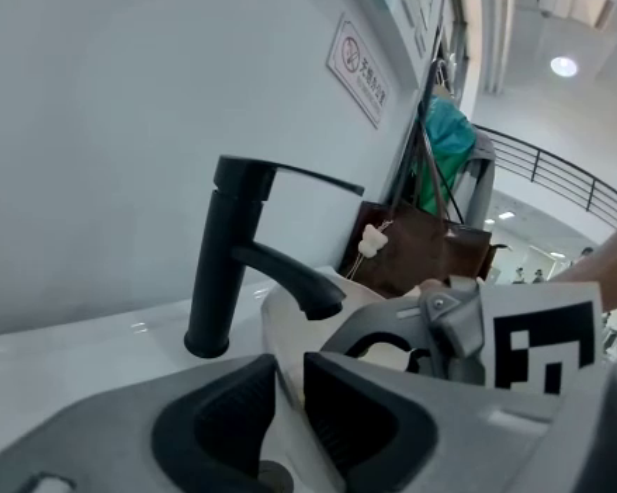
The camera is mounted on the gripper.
Input: Which is nearer to the camera, would you say: the black faucet at (228, 250) or the brown bag at (425, 250)?
Output: The black faucet.
Input: Which object has the greater depth, pixel (253, 215) or pixel (267, 371)?
Output: Pixel (253, 215).
Input: I'm trying to figure out if pixel (357, 207) or pixel (478, 308) is closer to the camera. Which?
Output: Pixel (478, 308).
Input: Can you tell me which is farther away, pixel (180, 169) or pixel (427, 264)?
Output: Pixel (427, 264).
Input: Depth of pixel (387, 100) from the viewer?
Output: 46.6 cm.
Input: How far is the brown bag at (425, 250) to pixel (180, 169)?
Output: 50.7 cm.
